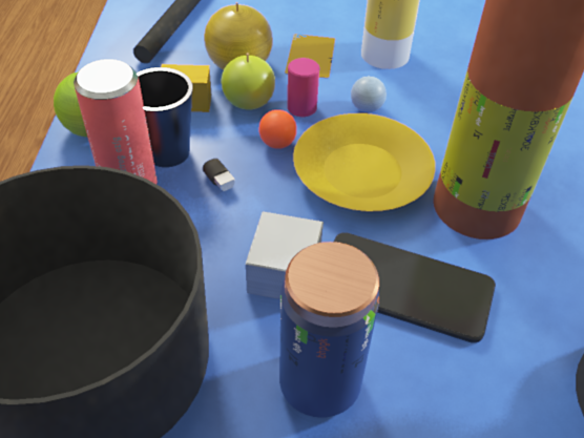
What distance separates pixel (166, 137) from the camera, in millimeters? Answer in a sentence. Measured from the camera, pixel (166, 137) is 650mm away.
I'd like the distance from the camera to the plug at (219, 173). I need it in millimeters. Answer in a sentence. The range from the camera to the plug at (219, 173) is 660mm.
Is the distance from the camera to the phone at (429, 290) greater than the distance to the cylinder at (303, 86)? no
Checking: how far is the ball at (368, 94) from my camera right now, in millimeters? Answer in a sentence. The photo places the ball at (368, 94) at a depth of 723mm.
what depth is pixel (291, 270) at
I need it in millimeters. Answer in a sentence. The z-distance from the camera to pixel (291, 270) is 425mm.
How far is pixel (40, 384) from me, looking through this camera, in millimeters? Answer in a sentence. The distance from the camera to pixel (40, 384) is 517mm.
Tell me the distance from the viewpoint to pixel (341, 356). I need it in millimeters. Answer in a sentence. Seen from the camera, pixel (341, 356) lies at a depth of 436mm.
